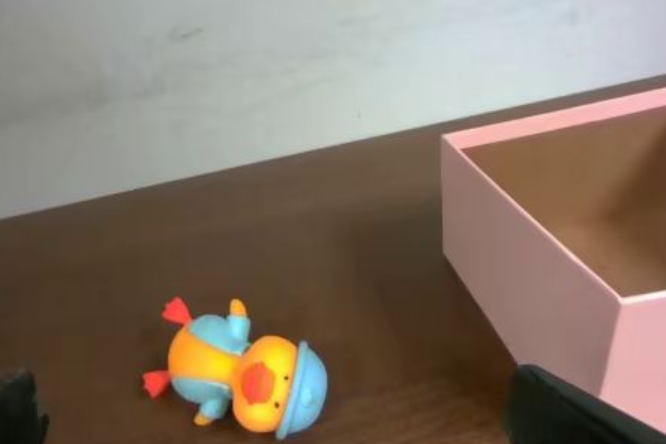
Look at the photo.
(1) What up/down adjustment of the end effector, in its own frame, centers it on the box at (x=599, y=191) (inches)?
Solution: 2.7 inches down
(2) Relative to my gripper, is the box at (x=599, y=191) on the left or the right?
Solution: right
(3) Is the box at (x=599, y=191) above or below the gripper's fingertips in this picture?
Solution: above
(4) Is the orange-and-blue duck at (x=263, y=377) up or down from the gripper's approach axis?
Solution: down
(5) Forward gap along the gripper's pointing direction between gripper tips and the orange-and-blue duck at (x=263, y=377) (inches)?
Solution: 5.2 inches
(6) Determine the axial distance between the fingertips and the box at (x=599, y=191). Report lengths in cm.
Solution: 26.7 centimeters
